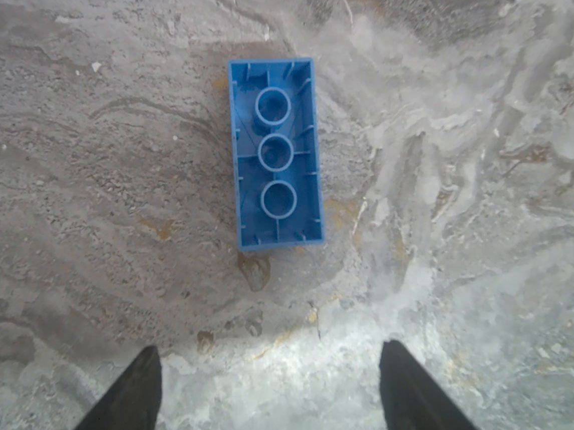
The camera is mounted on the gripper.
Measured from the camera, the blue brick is 5.0 inches away.
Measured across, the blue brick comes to 1.2 inches.
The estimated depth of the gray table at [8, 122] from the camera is 5.2 inches.
